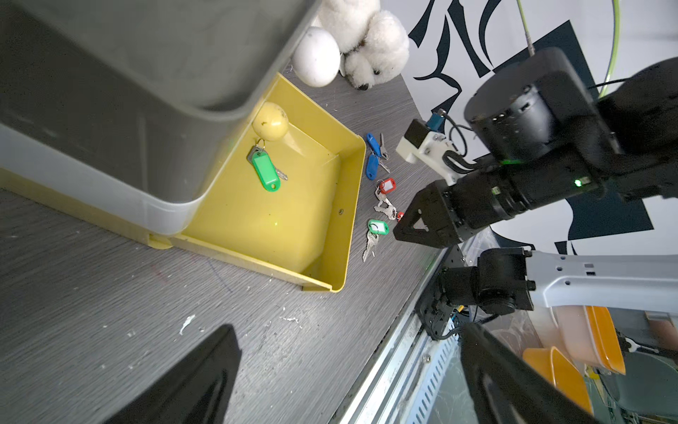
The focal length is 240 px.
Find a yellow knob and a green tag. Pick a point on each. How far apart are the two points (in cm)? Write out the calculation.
Yellow knob: pixel (272, 122), depth ~ 27.8 cm
Green tag: pixel (262, 162), depth ~ 28.1 cm
Offset in the image plane ~ 4.5 cm
Depth offset = 28.1 - 27.8 = 0.3 cm
Straight-line distance = sqrt(offset in the image plane**2 + depth offset**2) = sqrt(4.5**2 + 0.3**2) = 4.5 cm
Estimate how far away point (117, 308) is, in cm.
18.7
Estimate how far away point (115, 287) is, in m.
0.189
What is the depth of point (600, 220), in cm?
53.3
